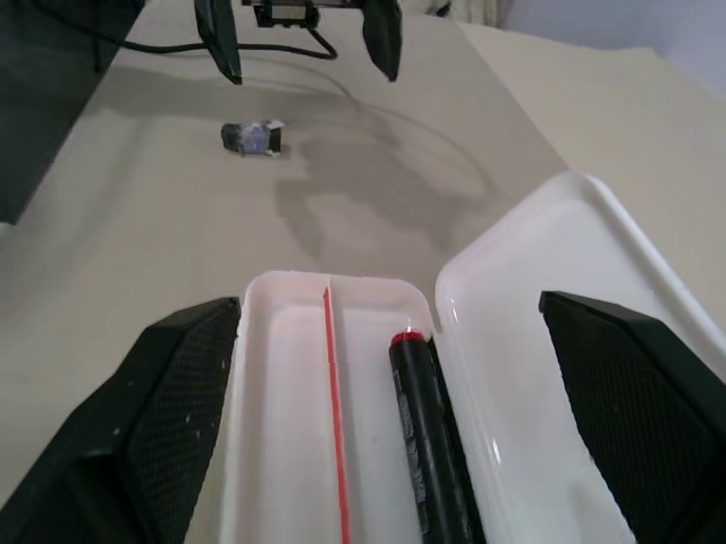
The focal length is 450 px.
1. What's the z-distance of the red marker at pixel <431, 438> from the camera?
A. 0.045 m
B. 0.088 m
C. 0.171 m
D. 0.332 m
C
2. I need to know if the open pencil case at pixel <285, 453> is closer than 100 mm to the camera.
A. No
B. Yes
A
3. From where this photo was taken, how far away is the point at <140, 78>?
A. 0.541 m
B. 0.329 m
B
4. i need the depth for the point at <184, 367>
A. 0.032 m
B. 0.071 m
B
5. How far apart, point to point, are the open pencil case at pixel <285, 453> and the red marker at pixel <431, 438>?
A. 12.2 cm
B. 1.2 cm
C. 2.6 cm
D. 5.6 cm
D
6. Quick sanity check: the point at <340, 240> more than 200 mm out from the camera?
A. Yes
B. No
A
